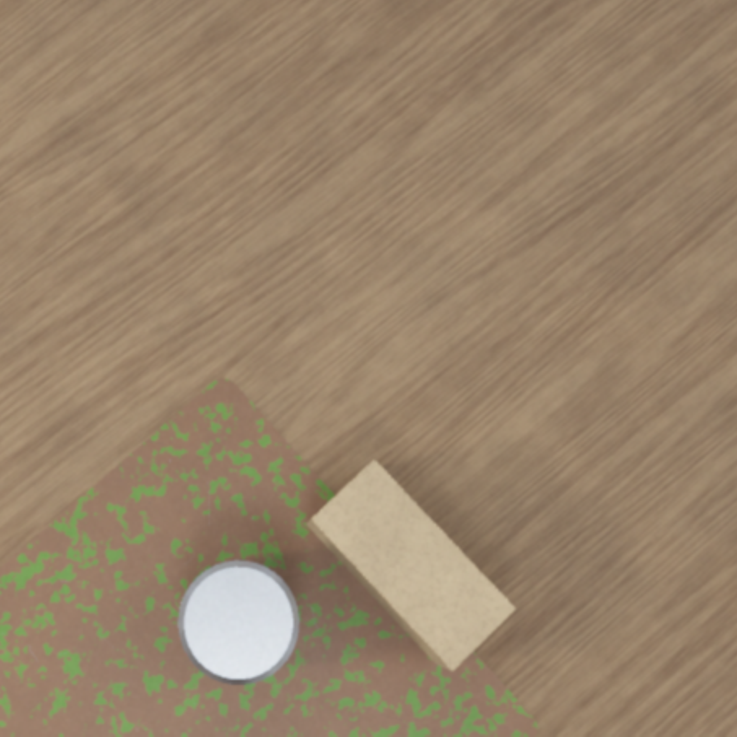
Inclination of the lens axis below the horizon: 80°
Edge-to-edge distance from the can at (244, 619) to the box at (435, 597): 1.6 inches
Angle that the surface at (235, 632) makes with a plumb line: 90°
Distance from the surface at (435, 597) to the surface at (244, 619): 4.9 inches
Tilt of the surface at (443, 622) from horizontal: 0°
